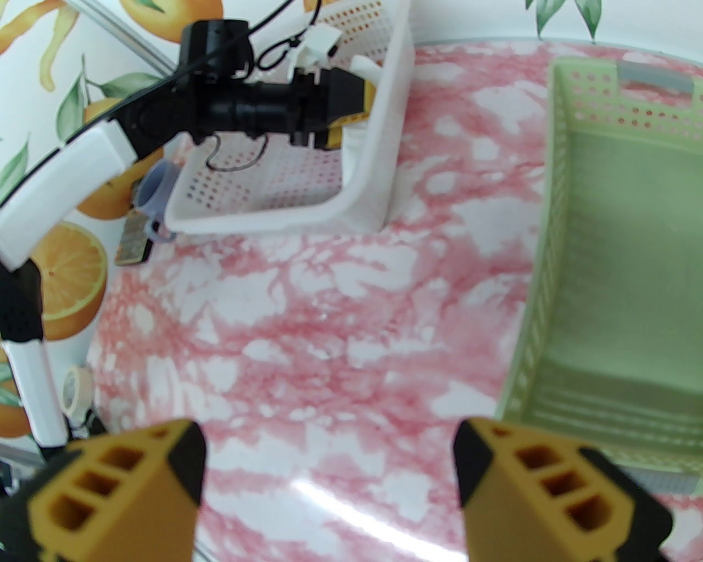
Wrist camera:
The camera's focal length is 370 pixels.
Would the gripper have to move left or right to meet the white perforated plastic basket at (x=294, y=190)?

left

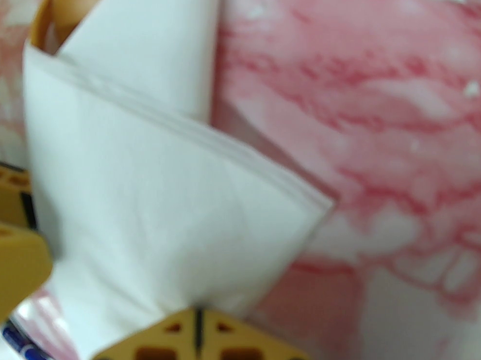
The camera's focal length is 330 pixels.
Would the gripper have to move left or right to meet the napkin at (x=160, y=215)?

left

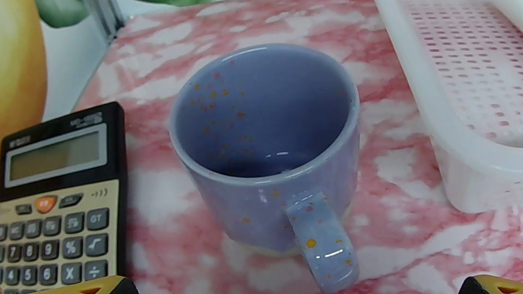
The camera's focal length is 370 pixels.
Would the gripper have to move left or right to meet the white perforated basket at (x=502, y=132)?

right

